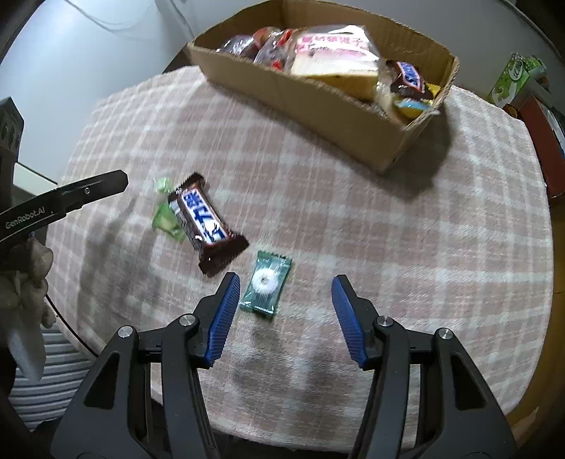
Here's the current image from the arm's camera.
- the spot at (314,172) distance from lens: 17.1 cm
